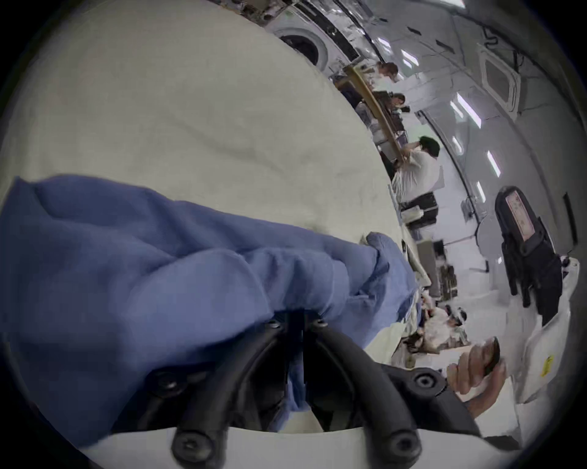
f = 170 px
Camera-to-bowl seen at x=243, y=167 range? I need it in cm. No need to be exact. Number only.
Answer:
Not in frame
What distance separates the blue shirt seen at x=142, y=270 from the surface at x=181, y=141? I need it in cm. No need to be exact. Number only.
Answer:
8
